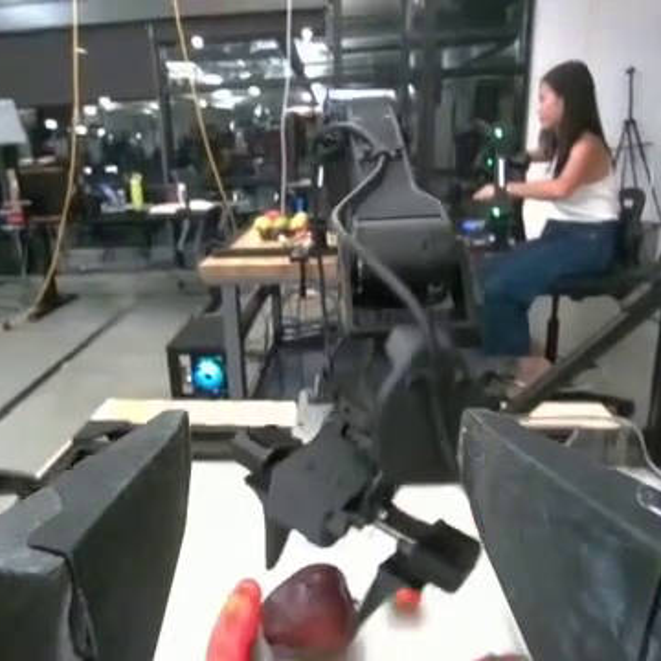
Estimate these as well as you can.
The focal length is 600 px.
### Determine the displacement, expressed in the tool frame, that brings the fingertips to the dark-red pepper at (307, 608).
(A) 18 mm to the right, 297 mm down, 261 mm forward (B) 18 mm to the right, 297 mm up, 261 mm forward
A

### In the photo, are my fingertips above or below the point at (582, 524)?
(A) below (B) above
B

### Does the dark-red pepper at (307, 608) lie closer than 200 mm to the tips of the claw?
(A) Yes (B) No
B

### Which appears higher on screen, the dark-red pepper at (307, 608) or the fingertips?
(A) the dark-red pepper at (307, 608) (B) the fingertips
B

